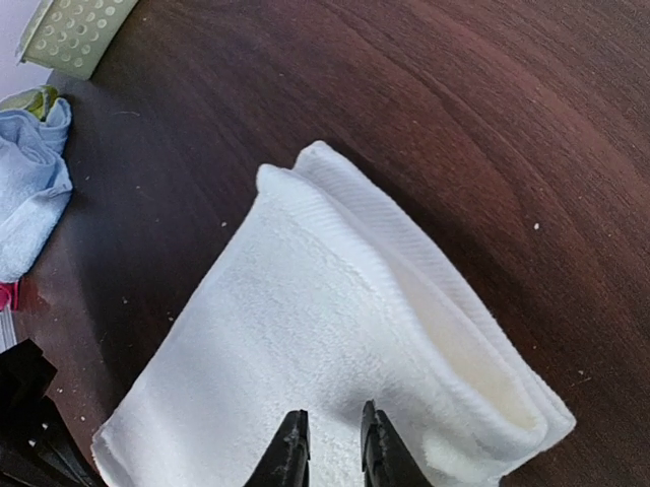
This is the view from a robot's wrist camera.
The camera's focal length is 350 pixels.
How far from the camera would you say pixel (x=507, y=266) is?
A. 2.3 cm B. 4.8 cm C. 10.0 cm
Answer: C
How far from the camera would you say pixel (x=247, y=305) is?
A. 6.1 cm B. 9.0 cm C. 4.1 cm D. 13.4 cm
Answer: D
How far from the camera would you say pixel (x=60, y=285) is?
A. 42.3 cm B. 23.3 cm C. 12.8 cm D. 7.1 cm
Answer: B
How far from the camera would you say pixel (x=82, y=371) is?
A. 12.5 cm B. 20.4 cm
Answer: B
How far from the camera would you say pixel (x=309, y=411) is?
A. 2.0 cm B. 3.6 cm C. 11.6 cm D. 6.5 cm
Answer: C
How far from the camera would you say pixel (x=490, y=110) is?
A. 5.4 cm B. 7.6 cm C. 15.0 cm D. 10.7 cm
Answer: D
